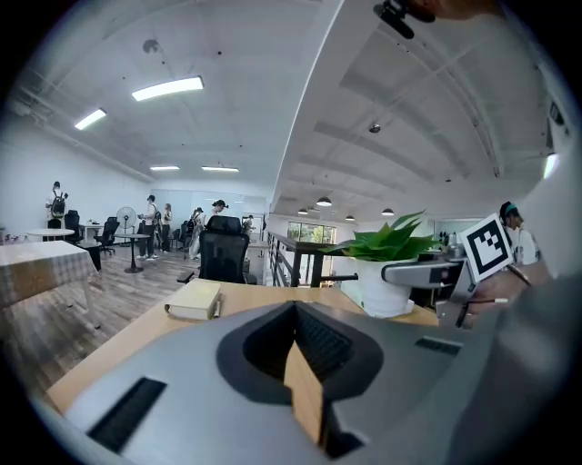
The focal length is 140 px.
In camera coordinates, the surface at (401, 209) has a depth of 16.7 feet.
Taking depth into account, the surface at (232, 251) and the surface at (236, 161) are 15.4 feet apart.
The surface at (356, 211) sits 23.9 feet from the camera.
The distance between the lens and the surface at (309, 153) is 13.0 feet.
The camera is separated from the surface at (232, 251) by 4.4 feet.
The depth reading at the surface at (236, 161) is 15.3 feet.
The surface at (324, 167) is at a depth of 14.4 feet.
